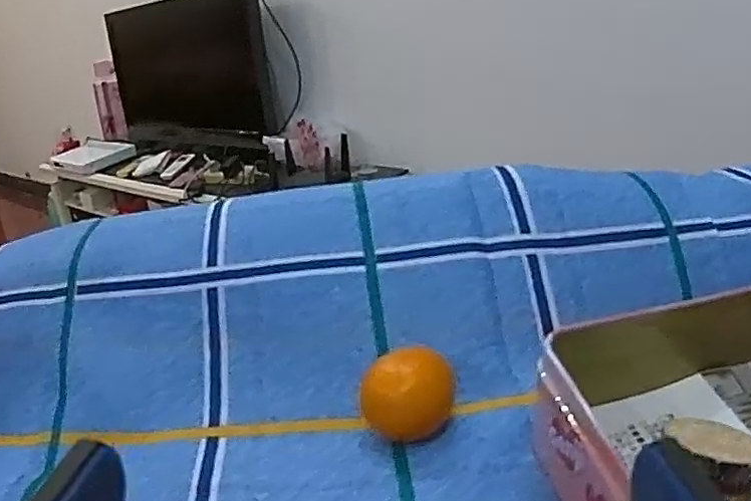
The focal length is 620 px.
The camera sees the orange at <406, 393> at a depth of 23.2 cm.
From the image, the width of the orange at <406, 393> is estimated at 3.7 cm.
